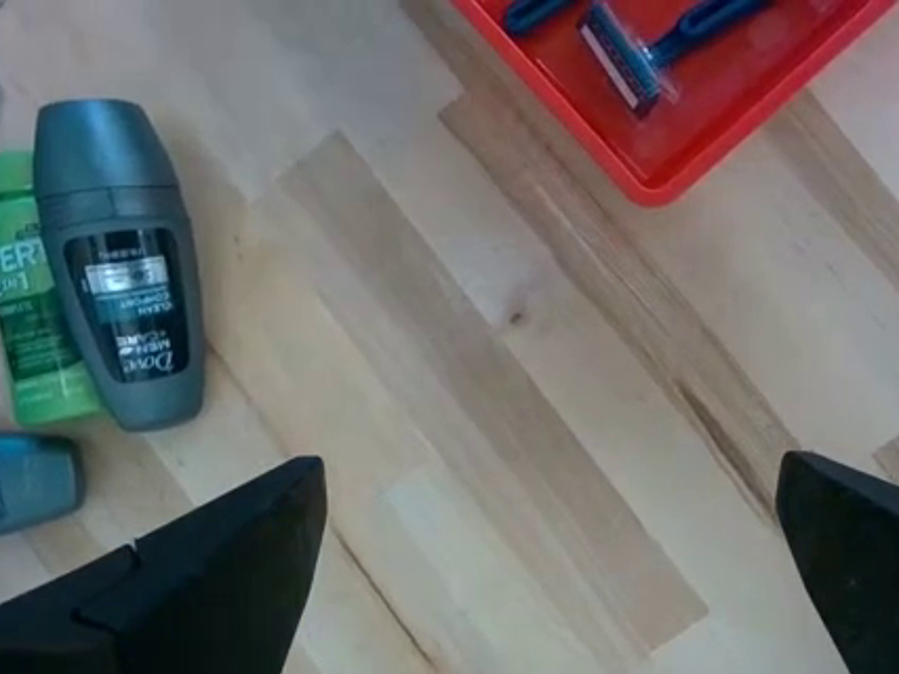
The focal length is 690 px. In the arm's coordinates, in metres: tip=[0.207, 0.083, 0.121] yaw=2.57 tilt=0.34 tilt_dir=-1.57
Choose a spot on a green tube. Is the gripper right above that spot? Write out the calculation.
Green tube: at (24, 306)
Going straight down, the gripper lands at: (610, 405)
Error right in the picture ≈ -0.200 m
Error up in the picture ≈ 0.034 m
Picture right, in the arm's axes = (cos(yaw), sin(yaw)) = (cos(2.57), sin(2.57)) = (-0.841, 0.541)
Picture up, in the arm's axes = (-sin(yaw), cos(yaw)) = (-0.541, -0.841)
Move = error right × picture right + error up × picture up = -0.200 × (-0.841, 0.541) + 0.034 × (-0.541, -0.841) = (0.150, -0.137) m
New position = tip + move = (0.207, 0.083) + (0.150, -0.137) = (0.357, -0.054) m
Length of the move = √(0.150² + (-0.137)²) = 0.203 m
Lined up (within 0.02 m)? 0.203 ≥ 0.02, so no
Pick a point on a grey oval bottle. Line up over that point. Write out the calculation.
Grey oval bottle: at (118, 266)
Going straight down, the gripper lands at: (610, 405)
Error right in the picture ≈ -0.155 m
Error up in the picture ≈ 0.047 m
Picture right, in the arm's axes = (cos(yaw), sin(yaw)) = (cos(2.57), sin(2.57)) = (-0.841, 0.541)
Picture up, in the arm's axes = (-sin(yaw), cos(yaw)) = (-0.541, -0.841)
Move = error right × picture right + error up × picture up = -0.155 × (-0.841, 0.541) + 0.047 × (-0.541, -0.841) = (0.105, -0.123) m
New position = tip + move = (0.207, 0.083) + (0.105, -0.123) = (0.312, -0.040) m
Length of the move = √(0.105² + (-0.123)²) = 0.162 m
Lined up before the move (within 0.02 m)? 0.162 ≥ 0.02, so no
